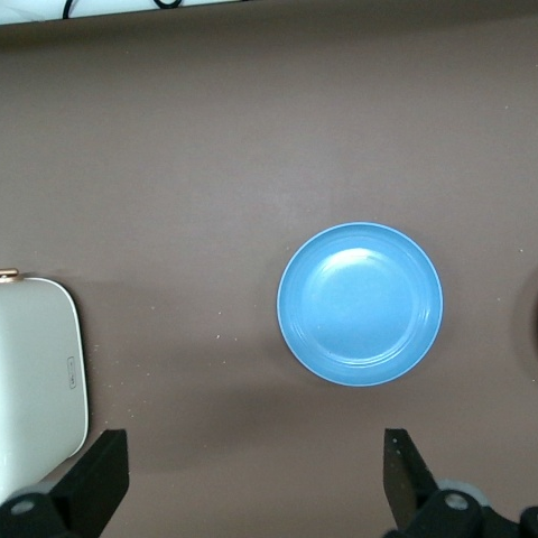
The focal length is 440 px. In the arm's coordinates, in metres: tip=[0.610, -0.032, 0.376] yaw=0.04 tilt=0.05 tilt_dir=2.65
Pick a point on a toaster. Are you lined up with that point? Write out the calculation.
Toaster: pixel (35, 387)
Where the gripper would land: (288, 304)
Error right in the picture ~ -0.257 m
Error up in the picture ~ -0.067 m
Picture right, in the arm's axes = (cos(yaw), sin(yaw)) = (cos(0.04), sin(0.04)) = (0.999, 0.040)
Picture up, in the arm's axes = (-sin(yaw), cos(yaw)) = (-0.040, 0.999)
Move = error right * picture right + error up * picture up = -0.257 * (0.999, 0.040) + (-0.067) * (-0.040, 0.999) = (-0.254, -0.077) m
Target = tip + move = (0.610, -0.032) + (-0.254, -0.077) = (0.356, -0.109) m
Distance to move = sqrt((-0.254)**2 + (-0.077)**2) = 0.265 m
Lined up (within 0.02 m)? 0.265 >= 0.02, so no
